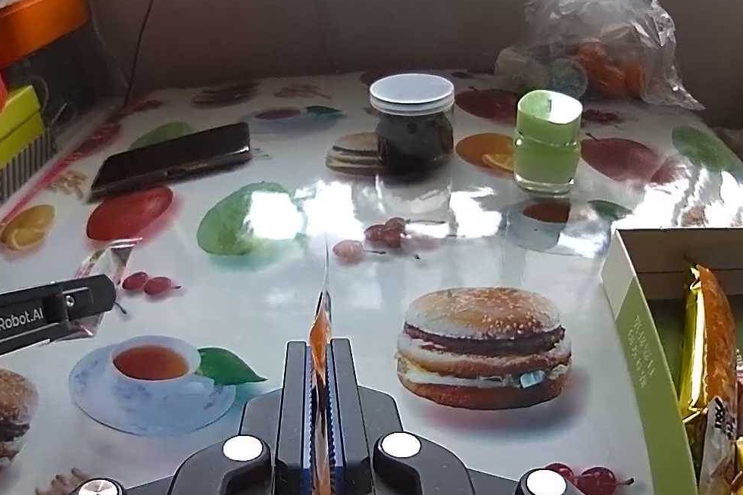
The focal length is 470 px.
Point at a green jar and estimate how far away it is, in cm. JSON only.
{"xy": [549, 118], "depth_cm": 29.0}
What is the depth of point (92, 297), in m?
0.195
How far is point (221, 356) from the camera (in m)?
0.251
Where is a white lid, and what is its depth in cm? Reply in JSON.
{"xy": [410, 94], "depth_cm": 35.1}
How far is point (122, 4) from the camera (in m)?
0.599
